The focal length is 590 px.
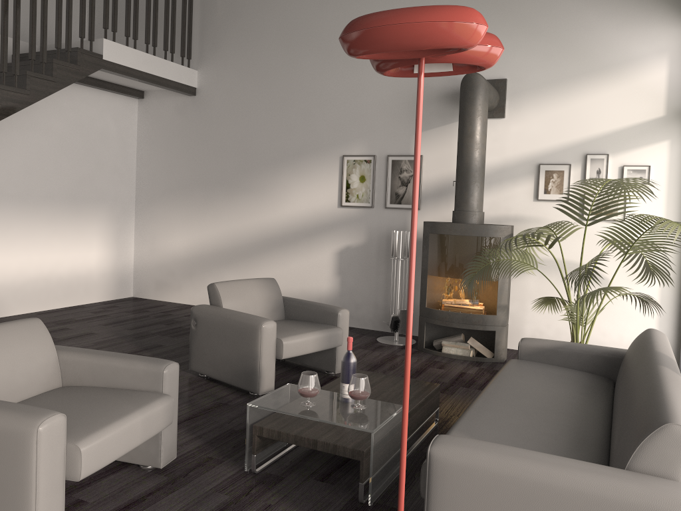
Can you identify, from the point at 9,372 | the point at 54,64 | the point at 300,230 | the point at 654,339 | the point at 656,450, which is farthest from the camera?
the point at 300,230

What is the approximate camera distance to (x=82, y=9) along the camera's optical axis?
5919 millimetres

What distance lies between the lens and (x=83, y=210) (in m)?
7.26

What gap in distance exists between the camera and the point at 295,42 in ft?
22.6

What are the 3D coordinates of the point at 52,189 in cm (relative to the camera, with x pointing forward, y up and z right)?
(686, 50, -335)

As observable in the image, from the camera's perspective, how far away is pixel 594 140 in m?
5.50

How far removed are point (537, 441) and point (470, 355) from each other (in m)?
2.97

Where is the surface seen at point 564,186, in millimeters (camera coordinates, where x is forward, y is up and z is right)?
(5607, 438, 2136)

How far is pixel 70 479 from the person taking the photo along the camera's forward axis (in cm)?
223

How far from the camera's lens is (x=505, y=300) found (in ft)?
17.4

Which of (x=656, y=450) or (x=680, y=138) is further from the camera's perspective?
(x=680, y=138)

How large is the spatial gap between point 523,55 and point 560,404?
3912mm

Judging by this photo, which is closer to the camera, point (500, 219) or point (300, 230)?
point (500, 219)

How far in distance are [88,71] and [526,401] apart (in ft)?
17.4

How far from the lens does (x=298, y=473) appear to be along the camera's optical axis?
2946 millimetres

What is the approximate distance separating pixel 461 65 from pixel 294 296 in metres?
5.61

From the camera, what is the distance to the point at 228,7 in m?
7.28

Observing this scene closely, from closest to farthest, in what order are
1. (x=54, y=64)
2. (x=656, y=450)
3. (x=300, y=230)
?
(x=656, y=450) → (x=54, y=64) → (x=300, y=230)

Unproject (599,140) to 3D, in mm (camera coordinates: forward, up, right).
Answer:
(5483, 861, 2410)

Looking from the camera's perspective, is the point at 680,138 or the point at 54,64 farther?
the point at 54,64

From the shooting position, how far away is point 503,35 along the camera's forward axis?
230 inches

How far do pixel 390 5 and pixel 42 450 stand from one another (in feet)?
18.3

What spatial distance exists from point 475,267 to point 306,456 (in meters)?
2.41
